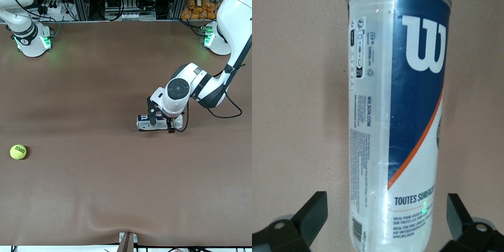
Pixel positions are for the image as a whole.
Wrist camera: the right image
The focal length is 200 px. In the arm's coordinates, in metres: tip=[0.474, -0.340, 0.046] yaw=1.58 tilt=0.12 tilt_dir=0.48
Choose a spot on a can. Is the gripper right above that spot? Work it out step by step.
Can: at (398, 105)
Going straight down, the gripper lands at: (387, 205)
Gap right in the image ≈ 0.010 m
Gap up in the image ≈ 0.082 m
Image right, in the arm's axes = (cos(yaw), sin(yaw)) = (cos(1.58), sin(1.58)) = (-0.009, 1.000)
Image up, in the arm's axes = (-sin(yaw), cos(yaw)) = (-1.000, -0.009)
Move = gap right * image right + gap up * image up = 0.010 * (-0.009, 1.000) + 0.082 * (-1.000, -0.009) = (-0.082, 0.009) m
New position = tip + move = (0.474, -0.340) + (-0.082, 0.009) = (0.392, -0.331) m
Length of the move = sqrt((-0.082)^2 + 0.009^2) = 0.082 m
Lined up (within 0.02 m)? 0.082 >= 0.02, so no
